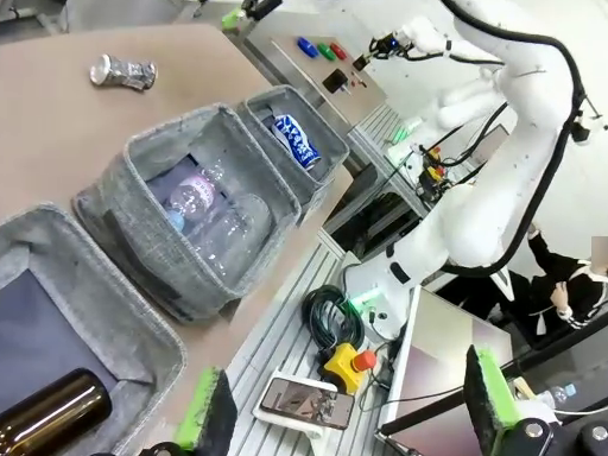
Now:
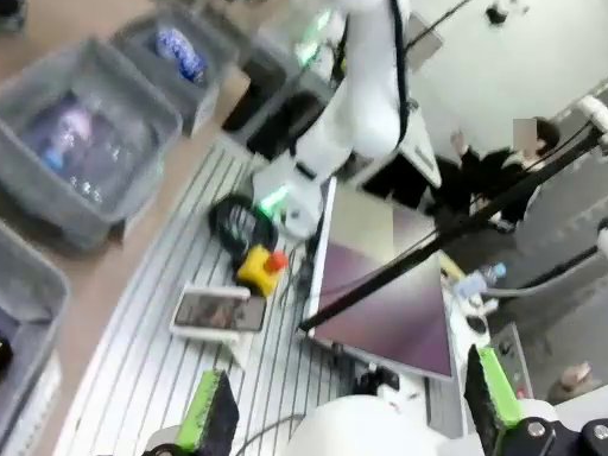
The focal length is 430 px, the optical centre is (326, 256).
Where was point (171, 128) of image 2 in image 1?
[287, 213]
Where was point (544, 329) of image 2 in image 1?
hidden
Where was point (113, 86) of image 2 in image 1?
[235, 160]
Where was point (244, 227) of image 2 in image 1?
[332, 321]
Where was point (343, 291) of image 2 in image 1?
[422, 398]
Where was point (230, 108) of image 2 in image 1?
[336, 201]
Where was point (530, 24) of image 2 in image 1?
out of view
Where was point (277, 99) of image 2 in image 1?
[365, 197]
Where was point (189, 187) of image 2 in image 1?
[286, 273]
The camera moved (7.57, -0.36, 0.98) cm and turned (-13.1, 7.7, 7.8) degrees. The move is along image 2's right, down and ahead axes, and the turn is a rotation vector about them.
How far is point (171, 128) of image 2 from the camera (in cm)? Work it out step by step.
In image 1: (287, 213)
Lens distortion: too large to triangulate
Estimated depth ~ 62.9 cm
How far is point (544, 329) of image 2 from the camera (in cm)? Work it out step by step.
In image 1: hidden, so can't triangulate
Estimated depth ~ 265.4 cm
